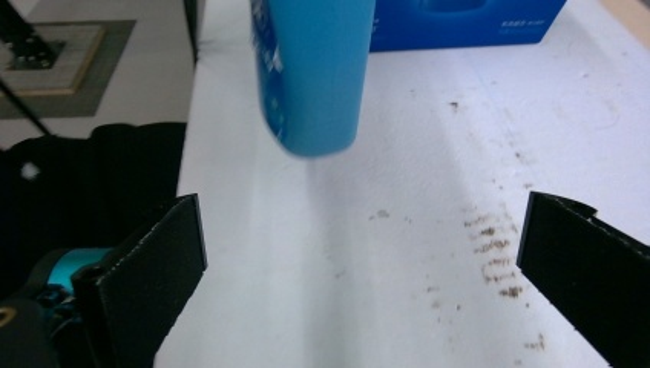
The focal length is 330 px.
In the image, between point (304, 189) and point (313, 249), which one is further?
point (304, 189)

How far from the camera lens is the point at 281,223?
10.12 inches

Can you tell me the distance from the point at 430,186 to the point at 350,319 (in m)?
0.125

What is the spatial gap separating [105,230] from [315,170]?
0.735 feet

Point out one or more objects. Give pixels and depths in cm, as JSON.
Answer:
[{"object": "carton", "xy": [460, 19], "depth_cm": 34.3}]

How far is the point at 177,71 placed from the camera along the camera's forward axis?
1.499m

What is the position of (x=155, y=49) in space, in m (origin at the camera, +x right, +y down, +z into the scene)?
(-0.810, -0.641, 1.588)

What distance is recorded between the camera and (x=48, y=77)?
4.855 feet

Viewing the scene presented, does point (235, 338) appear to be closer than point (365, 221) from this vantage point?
Yes

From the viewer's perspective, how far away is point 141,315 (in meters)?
0.068

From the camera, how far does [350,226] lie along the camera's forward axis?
0.255 metres

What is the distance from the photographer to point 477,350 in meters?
0.208

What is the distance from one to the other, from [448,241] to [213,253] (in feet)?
0.570

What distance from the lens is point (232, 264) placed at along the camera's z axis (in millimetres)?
239

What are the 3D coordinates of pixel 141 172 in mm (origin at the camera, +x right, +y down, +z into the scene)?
(-208, -12, 378)

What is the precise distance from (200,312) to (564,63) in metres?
0.427

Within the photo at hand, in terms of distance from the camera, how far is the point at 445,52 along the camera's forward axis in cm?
36.7

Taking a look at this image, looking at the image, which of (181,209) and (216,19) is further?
(216,19)
